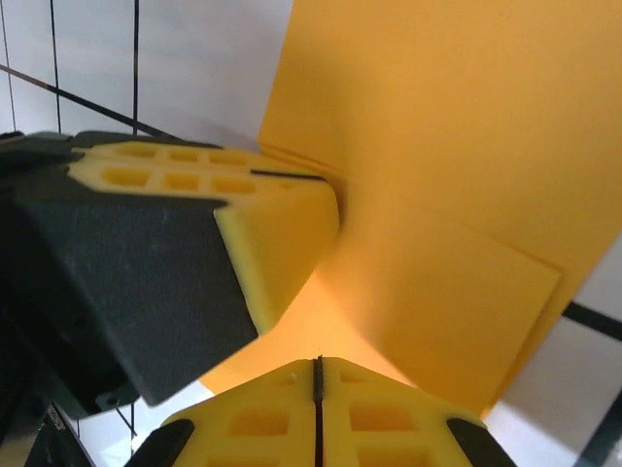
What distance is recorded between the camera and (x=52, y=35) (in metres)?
0.226

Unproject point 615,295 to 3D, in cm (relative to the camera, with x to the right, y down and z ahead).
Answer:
(5.9, 1.1, 7.3)

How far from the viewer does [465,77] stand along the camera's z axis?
0.275ft

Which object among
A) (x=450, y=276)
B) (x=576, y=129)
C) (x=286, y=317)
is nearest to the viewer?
(x=576, y=129)

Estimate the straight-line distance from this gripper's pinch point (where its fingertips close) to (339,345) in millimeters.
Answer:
30

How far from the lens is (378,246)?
10.6 centimetres

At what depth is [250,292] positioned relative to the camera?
87 millimetres

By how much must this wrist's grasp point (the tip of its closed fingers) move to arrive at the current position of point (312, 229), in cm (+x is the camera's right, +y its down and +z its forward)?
(-0.2, -3.7, 0.6)

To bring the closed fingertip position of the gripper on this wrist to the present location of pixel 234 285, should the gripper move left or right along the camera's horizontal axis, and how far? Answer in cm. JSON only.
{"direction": "left", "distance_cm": 1.9}

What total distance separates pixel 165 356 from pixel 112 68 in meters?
0.161

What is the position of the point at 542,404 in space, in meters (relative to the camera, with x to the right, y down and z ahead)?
(0.052, 0.037, 0.085)

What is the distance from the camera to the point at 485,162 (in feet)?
0.276

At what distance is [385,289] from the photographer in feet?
0.351

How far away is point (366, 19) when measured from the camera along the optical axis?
96mm

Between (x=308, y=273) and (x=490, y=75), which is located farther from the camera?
(x=308, y=273)

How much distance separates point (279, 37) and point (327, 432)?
10.7cm

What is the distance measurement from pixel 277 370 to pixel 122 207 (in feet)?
0.149

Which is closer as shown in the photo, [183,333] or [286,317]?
[183,333]

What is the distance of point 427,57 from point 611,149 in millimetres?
42

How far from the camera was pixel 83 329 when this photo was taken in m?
0.086

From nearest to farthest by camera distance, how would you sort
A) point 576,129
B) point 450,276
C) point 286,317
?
point 576,129
point 450,276
point 286,317

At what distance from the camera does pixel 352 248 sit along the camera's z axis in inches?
4.40

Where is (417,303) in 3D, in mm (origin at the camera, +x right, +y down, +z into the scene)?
(28, 17, 101)

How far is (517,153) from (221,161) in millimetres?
76

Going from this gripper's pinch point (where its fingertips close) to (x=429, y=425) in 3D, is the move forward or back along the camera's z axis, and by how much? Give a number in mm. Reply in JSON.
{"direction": "back", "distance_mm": 32}

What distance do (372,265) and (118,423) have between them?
260 millimetres

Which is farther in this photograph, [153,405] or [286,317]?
[286,317]
